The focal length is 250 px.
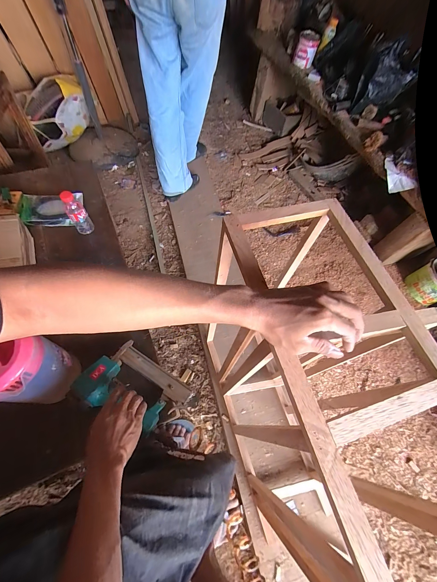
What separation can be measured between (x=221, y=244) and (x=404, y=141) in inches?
40.13

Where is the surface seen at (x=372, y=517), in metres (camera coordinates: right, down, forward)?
(0.510, 0.750, 0.819)

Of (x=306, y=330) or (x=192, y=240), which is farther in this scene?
(x=192, y=240)

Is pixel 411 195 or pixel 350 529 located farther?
pixel 411 195

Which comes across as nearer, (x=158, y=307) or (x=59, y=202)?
(x=158, y=307)

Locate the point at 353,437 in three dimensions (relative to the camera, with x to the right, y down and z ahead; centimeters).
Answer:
(14.9, 16.1, 27.2)

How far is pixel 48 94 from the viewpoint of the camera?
1.30m

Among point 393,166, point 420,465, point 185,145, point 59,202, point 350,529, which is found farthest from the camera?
point 185,145

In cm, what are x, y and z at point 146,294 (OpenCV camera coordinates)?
(-7.3, 0.3, 25.2)

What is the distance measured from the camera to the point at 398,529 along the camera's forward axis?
0.81 meters

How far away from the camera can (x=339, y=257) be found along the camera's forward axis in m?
1.25

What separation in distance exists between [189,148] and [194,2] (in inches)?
22.85

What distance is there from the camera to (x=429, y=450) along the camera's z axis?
3.067 ft

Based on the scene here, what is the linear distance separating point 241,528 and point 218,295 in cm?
86.9

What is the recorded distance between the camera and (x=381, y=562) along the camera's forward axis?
225mm

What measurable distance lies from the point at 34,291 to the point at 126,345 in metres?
0.43

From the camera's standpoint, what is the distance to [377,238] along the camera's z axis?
1.29 metres

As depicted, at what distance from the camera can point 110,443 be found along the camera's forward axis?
1.277 ft

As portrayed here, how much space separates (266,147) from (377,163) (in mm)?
869

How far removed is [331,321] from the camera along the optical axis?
27.6 centimetres

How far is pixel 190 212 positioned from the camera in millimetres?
1322

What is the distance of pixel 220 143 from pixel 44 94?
104.4cm

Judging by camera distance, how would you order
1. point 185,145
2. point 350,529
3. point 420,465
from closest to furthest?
point 350,529 < point 420,465 < point 185,145
